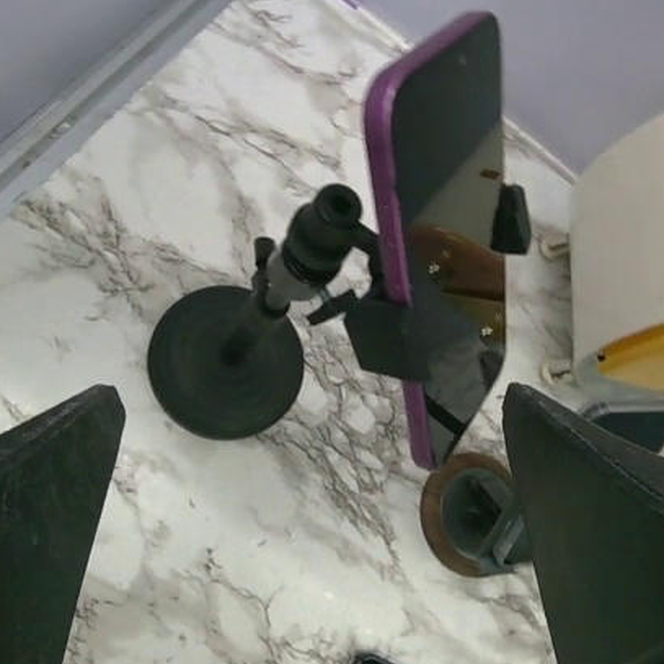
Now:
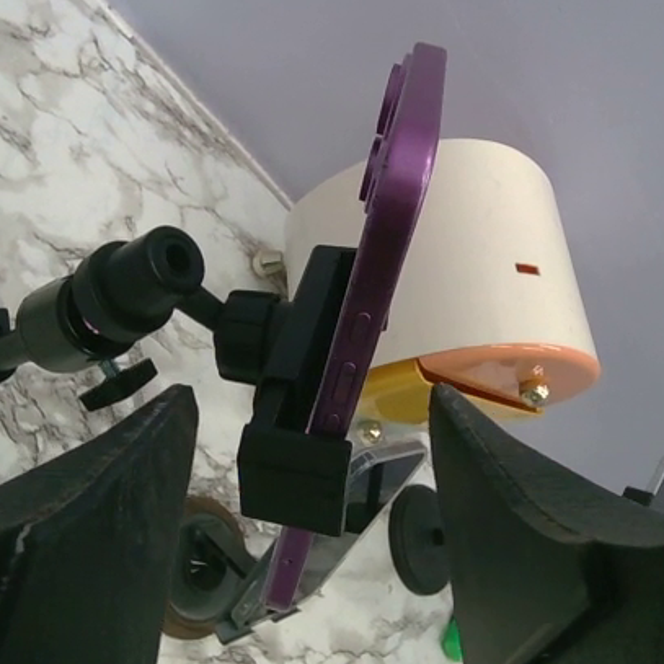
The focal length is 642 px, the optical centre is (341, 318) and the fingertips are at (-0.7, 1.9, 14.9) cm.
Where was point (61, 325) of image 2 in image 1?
[285, 265]
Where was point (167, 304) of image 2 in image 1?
[340, 238]
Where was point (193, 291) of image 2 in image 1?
[354, 226]
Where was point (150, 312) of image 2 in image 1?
[333, 245]
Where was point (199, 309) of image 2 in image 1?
[361, 241]
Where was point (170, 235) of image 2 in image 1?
[337, 192]
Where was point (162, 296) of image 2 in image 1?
[334, 232]
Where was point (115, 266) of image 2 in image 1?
[306, 217]
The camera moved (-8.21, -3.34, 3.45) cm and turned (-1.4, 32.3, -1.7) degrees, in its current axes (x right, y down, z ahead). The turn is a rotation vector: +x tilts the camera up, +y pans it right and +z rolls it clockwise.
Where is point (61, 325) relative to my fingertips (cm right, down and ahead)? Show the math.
Same point in image 1: (285, 265)
Lens distortion: small
Without the rotation = (285, 265) rotated by (1.4, -32.3, 1.7) degrees = (-146, 225)
Shift in x = -146 − 61 = -207 px
Pixels from centre = -146 − 341 = -487 px
Depth = (focal length × move right − pixels from centre × move ahead) / shift = (642 × (-8.21) − (-487) × 3.45) / (-207) = (-5270.82 − (-1680.15)) / (-207) = -3590.67 / (-207) = 17.3 cm
Right of the camera = (x − centre x) × depth / focal length = (61 − 341) × 17.3 / 642 = -7.5 cm
Down from the camera = (y − centre y) × depth / focal length = (325 − 318) × 17.3 / 642 = 0.2 cm
From the fingertips = (right, down, depth) − fingertips = (-7.5, 0.2, 17.3) − (-0.7, 1.9, 14.9) = (-6.8, -1.7, 2.4) cm
Would closing now pinch that exact spot? no
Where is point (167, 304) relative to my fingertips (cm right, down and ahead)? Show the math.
Same point in image 1: (340, 238)
Lens distortion: small
Without the rotation = (340, 238) rotated by (1.4, -32.3, 1.7) degrees = (-64, 199)
Shift in x = -64 − 167 = -231 px
Pixels from centre = -64 − 341 = -405 px
Depth = (focal length × move right − pixels from centre × move ahead) / shift = (642 × (-8.21) − (-405) × 3.45) / (-231) = (-5270.82 − (-1397.25)) / (-231) = -3873.57 / (-231) = 16.8 cm
Right of the camera = (x − centre x) × depth / focal length = (167 − 341) × 16.8 / 642 = -4.6 cm
Down from the camera = (y − centre y) × depth / focal length = (304 − 318) × 16.8 / 642 = -0.4 cm
From the fingertips = (right, down, depth) − fingertips = (-4.6, -0.4, 16.8) − (-0.7, 1.9, 14.9) = (-3.9, -2.3, 1.9) cm
Would closing now pinch that exact spot? no
